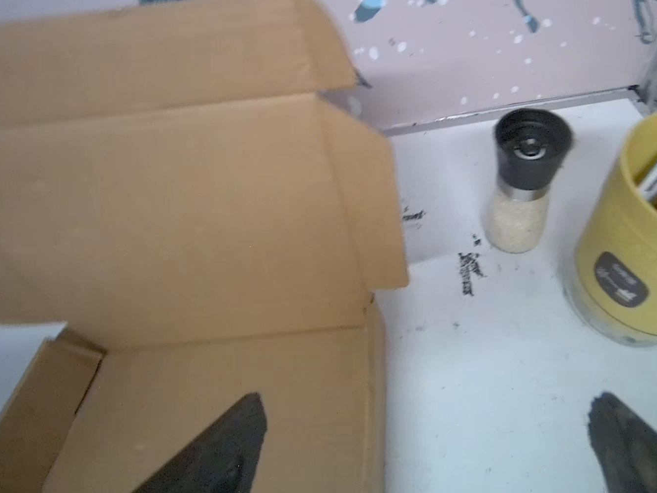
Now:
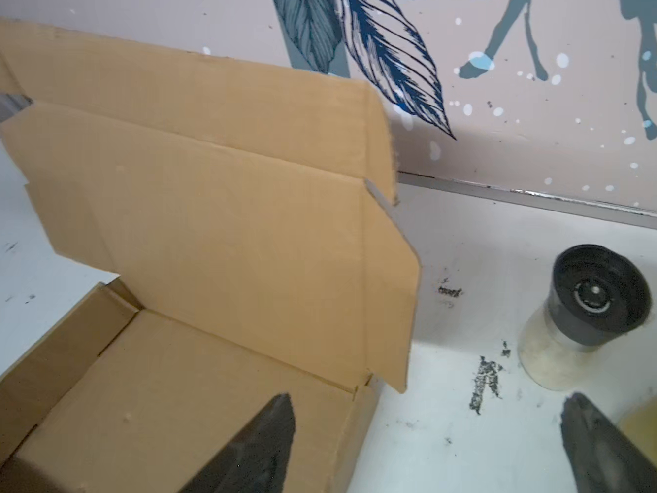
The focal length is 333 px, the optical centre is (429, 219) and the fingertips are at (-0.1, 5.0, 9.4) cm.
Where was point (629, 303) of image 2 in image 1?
[556, 140]
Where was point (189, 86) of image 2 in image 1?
[105, 52]
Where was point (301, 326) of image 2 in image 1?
[290, 280]
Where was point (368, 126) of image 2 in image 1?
[307, 31]
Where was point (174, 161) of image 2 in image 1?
[105, 152]
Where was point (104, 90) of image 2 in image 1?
out of view
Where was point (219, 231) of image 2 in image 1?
[177, 214]
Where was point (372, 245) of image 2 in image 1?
[340, 154]
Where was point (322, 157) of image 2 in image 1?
[269, 82]
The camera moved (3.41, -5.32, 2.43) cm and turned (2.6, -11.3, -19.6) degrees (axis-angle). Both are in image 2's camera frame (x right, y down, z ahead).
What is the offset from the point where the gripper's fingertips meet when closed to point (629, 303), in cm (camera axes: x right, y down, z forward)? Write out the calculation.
In image 1: (556, 140)
Lens distortion: small, but non-square pixels can throw off triangulation
Depth ≈ 21.5 cm
Right of the camera ≈ 12.9 cm
Down from the camera ≈ 5.1 cm
From the fingertips = (right, down, depth) − fingertips = (12.9, 5.1, 21.5) − (-0.1, 5.0, 9.4) = (13.0, 0.1, 12.1) cm
Between the fingers? no
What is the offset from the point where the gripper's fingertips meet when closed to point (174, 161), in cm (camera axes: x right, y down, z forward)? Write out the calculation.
In image 1: (105, 152)
Lens distortion: small
With the camera's turn undone = (105, 152) rotated by (-2.6, 11.3, 19.6) degrees = (246, 97)
Parallax in x = 246 − 174 = 72 px
Pixels from centre = 246 − 429 = -183 px
Depth = (focal length × move right − pixels from centre × move ahead) / parallax = (333 × 3.41 − (-183) × 2.43) / 72 = (1135.53 − (-444.69)) / 72 = 1580.22 / 72 = 21.9 cm
Right of the camera ≈ -16.9 cm
Down from the camera ≈ -3.6 cm
From the fingertips = (right, down, depth) − fingertips = (-16.9, -3.6, 21.9) − (-0.1, 5.0, 9.4) = (-16.8, -8.6, 12.5) cm
Between the fingers? no
